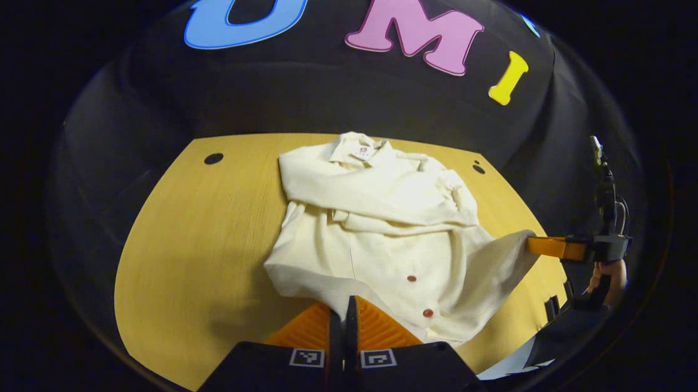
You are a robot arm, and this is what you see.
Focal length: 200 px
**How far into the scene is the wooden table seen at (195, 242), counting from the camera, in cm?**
Roughly 25.4 cm from the viewpoint.

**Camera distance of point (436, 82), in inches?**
17.5 in, roughly.

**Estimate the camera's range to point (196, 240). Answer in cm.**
Point (196, 240) sits about 25.6 cm away.

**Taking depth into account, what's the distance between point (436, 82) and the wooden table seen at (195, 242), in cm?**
About 70.0 cm, straight-line.

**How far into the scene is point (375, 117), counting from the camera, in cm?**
The camera is 54.2 cm from point (375, 117).

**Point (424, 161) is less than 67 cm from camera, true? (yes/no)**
yes

